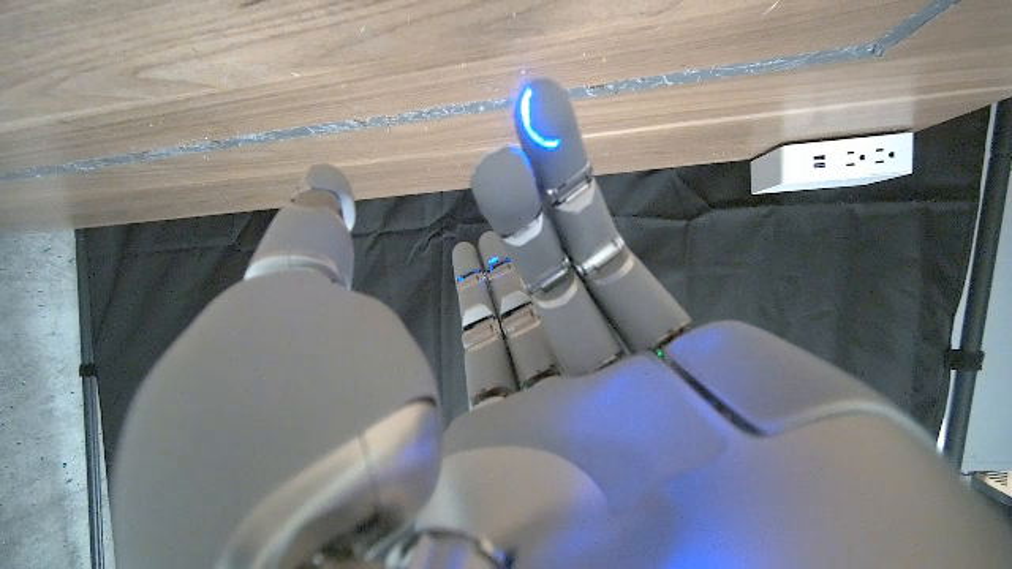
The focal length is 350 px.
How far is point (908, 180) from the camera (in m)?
0.494
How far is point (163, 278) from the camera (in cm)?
68.7
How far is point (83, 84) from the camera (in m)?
0.218
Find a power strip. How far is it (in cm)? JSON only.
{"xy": [830, 158], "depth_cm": 41.7}
